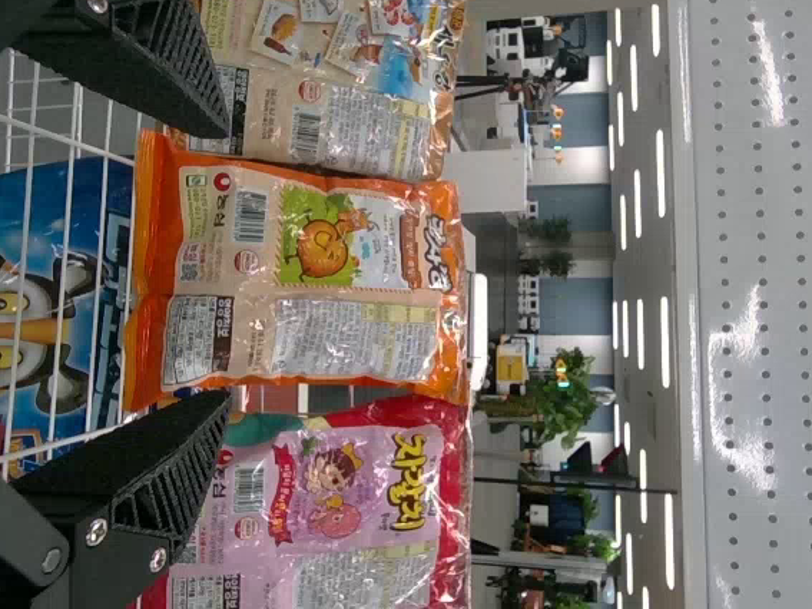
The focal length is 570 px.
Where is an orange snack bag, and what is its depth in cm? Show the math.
Pixel: (277, 275)
Opposite edges: (133, 270), (463, 270)
Size in pixels = 463 - 133 = 330 px
Physical size: about 22.2 cm
Depth = focal length * physical size / size in pixels = 570 * 22.2 / 330 = 38.3 cm
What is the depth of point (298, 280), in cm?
36.7
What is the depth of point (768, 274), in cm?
38.2
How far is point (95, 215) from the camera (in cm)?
41.1
